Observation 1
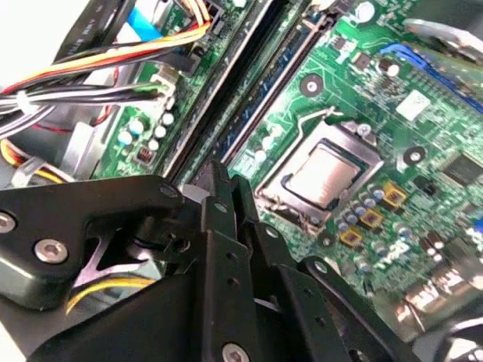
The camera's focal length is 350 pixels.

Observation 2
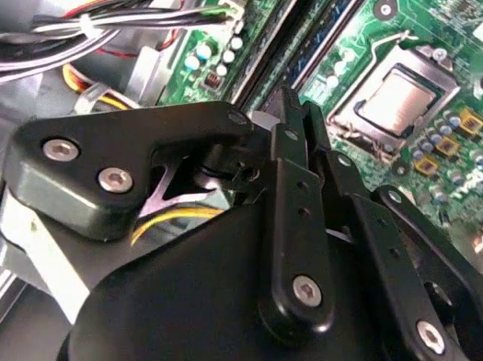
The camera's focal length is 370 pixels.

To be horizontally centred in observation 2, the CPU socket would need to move left.
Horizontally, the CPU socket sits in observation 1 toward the right.
